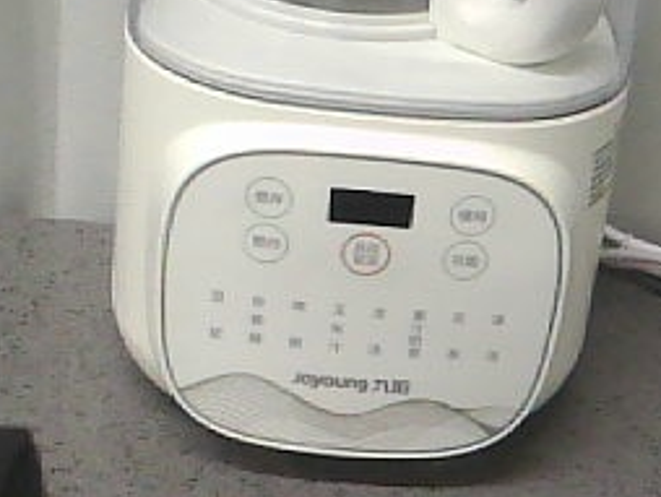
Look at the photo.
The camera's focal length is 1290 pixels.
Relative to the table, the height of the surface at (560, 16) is 20 centimeters.
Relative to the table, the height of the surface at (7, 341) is 0 centimeters.
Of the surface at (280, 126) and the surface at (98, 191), the surface at (98, 191) is lower.
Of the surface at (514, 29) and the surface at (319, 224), the surface at (514, 29) is higher.
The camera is 36 centimeters above the table.
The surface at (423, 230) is 13 centimeters above the table.
